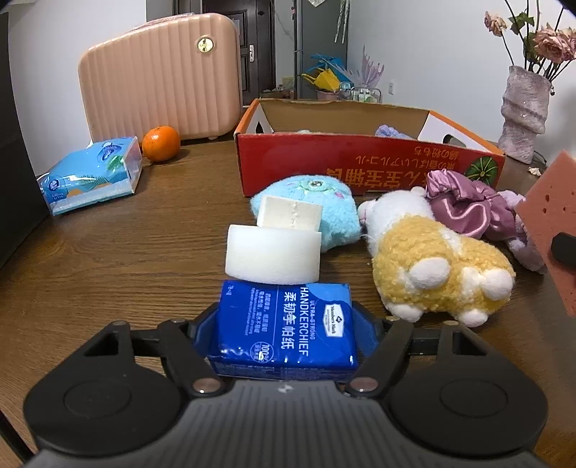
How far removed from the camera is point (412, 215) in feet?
0.537

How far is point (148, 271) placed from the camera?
0.201 meters

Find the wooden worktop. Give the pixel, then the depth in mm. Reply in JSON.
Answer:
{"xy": [108, 259], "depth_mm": 211}

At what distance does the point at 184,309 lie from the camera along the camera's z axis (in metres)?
0.173

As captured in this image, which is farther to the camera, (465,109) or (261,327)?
(465,109)

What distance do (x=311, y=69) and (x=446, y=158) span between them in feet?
8.392

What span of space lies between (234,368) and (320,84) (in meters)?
2.789

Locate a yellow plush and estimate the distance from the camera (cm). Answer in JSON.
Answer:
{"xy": [432, 263], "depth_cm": 12.8}

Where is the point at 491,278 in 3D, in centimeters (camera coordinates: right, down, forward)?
(11.9, 2.2, 12.2)

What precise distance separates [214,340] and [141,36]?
0.473m

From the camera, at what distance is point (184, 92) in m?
0.380

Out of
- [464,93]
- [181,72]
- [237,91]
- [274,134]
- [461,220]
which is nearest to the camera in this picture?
[461,220]

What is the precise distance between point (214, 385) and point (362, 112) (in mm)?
479

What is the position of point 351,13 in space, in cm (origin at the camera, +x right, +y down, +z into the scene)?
(67.3, -236.3, 198.4)

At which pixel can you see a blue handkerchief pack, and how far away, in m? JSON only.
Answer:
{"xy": [284, 324], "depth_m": 0.127}

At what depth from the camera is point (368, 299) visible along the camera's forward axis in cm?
17.9

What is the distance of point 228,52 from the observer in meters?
0.353

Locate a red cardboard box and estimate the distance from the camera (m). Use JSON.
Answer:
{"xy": [360, 169], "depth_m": 0.263}

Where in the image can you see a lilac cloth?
(391,131)

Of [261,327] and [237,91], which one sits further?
[237,91]

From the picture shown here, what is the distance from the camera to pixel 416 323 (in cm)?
15.9

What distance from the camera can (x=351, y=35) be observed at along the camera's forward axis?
7.045ft

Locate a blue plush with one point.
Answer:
[324, 205]
